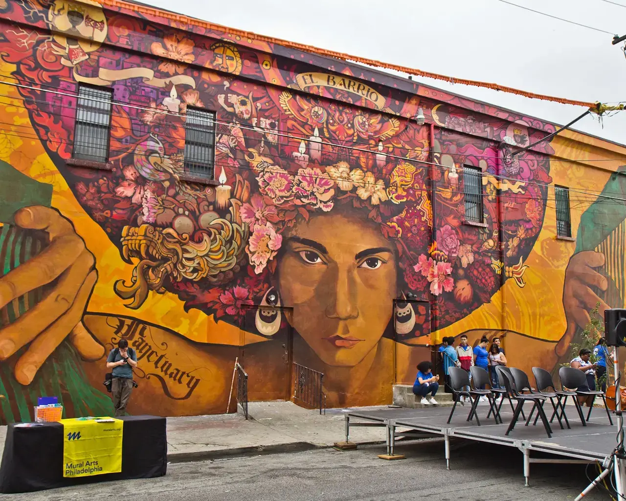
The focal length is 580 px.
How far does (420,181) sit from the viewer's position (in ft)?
53.8

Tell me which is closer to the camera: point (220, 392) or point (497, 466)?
point (497, 466)

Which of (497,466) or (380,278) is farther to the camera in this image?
(380,278)

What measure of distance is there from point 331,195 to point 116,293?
231 inches

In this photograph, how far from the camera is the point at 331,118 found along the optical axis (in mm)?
15180

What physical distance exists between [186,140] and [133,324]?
14.3 ft

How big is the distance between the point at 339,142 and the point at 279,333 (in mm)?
5239

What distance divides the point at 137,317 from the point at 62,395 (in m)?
2.04

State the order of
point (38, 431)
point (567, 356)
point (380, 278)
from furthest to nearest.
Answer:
1. point (567, 356)
2. point (380, 278)
3. point (38, 431)

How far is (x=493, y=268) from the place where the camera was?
17.5 meters

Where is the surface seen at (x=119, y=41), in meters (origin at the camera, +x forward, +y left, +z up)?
(12.55, 4.21, 4.54)

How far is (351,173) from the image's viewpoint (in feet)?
50.2

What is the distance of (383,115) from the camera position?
1606cm

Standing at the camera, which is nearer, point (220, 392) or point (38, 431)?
point (38, 431)

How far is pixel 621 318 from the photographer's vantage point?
6551 mm

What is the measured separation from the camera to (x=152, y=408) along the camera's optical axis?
39.3 feet

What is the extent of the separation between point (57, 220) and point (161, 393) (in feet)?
13.6

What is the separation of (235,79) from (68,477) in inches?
386

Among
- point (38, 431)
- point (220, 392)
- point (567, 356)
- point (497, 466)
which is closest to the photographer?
point (38, 431)

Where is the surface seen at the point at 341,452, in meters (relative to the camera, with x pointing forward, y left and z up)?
(9.60, -0.47, -3.37)

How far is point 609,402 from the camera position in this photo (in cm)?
979

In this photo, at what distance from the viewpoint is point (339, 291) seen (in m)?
14.7

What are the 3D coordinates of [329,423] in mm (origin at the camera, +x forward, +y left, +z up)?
(12039, -342, -3620)
